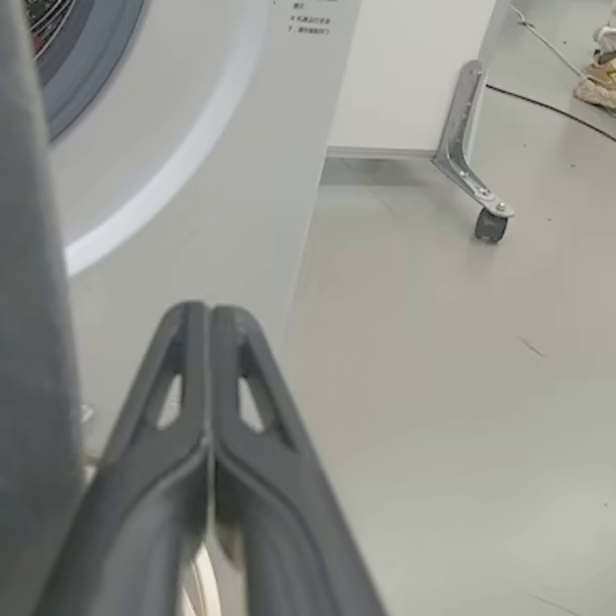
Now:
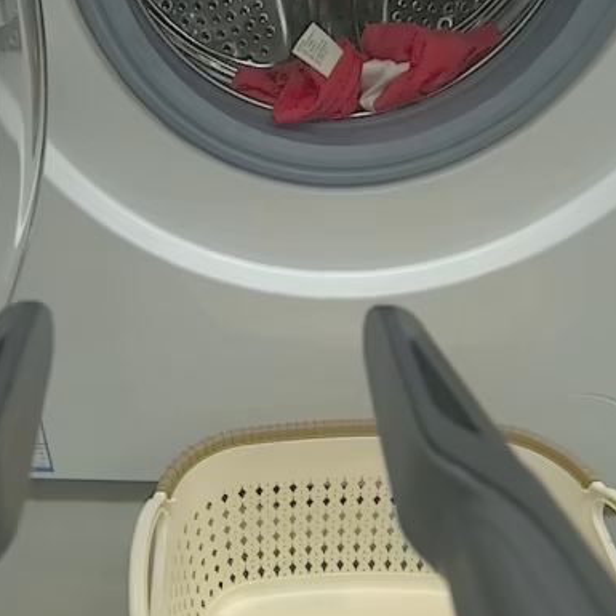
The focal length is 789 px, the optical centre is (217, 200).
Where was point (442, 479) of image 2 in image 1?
on the gripper
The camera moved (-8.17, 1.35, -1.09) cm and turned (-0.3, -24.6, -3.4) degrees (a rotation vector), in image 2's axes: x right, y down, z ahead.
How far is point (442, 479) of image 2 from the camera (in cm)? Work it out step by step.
Match in image 1: it moves with the camera, so can't triangulate
Depth by eye: about 8.0 cm
